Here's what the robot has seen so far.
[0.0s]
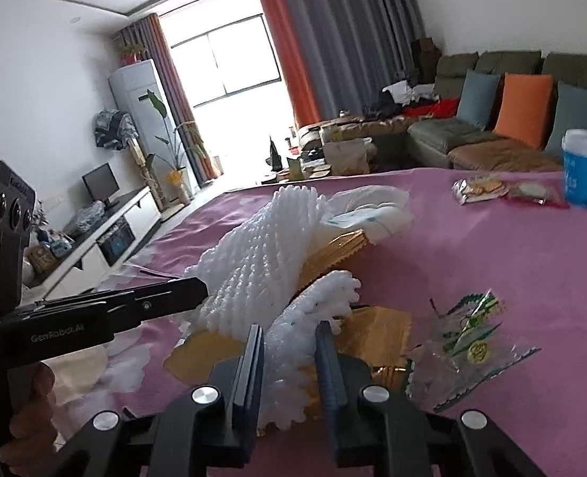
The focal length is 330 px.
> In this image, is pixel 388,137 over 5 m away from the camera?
No
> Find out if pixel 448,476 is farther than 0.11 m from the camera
No
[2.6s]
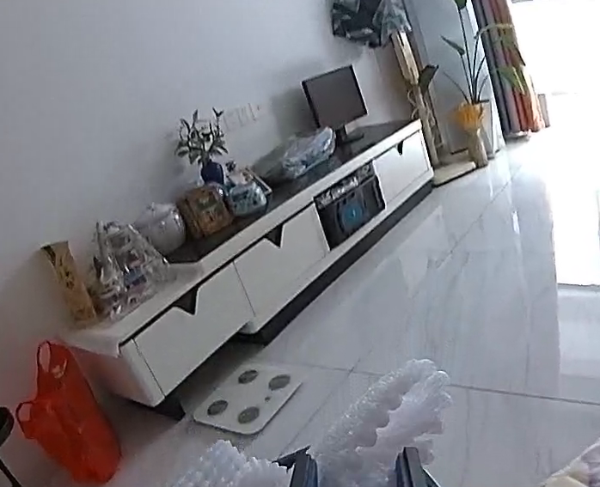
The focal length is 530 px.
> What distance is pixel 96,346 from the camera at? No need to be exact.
Roughly 1.5 m
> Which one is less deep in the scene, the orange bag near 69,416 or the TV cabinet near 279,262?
The orange bag
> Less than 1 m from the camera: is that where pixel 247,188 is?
No
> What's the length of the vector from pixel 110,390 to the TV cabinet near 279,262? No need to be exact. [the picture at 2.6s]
Roughly 0.8 m
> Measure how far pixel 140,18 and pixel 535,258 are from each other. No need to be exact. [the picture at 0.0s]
Roughly 4.3 m
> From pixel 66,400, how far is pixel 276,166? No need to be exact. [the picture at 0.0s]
Roughly 1.7 m
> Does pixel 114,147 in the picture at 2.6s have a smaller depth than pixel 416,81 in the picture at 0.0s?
Yes
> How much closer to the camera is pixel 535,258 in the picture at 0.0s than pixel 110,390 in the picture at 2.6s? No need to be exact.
1.4 m
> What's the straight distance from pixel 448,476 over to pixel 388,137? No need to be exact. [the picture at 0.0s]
Roughly 2.5 m
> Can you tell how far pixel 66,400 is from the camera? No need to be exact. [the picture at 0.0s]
Roughly 0.2 m
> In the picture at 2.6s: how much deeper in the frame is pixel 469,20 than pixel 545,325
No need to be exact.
Roughly 1.5 m
